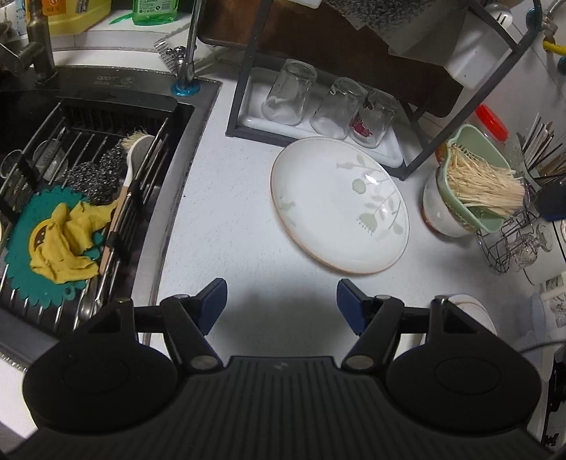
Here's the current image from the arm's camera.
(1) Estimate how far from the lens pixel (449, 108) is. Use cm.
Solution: ~35.9 centimetres
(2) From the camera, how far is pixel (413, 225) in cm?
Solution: ~36.8 centimetres
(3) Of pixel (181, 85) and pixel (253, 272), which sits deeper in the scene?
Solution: pixel (181, 85)
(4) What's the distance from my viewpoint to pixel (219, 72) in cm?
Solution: ~39.2 centimetres
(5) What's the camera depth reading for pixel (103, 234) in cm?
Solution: ~29.1 centimetres
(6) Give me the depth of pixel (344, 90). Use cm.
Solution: ~33.4 centimetres
